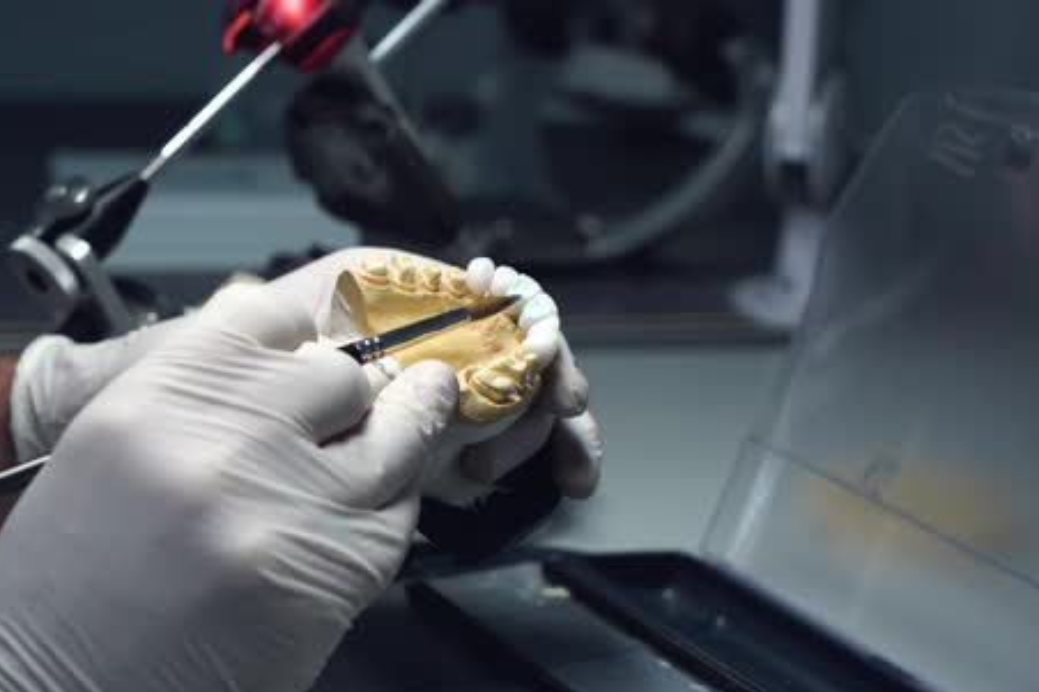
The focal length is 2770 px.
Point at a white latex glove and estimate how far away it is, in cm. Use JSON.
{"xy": [311, 290], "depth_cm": 75.8}
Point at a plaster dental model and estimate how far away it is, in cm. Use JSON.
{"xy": [465, 348], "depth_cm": 71.4}
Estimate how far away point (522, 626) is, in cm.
72.2
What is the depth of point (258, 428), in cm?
65.2
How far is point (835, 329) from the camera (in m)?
0.79
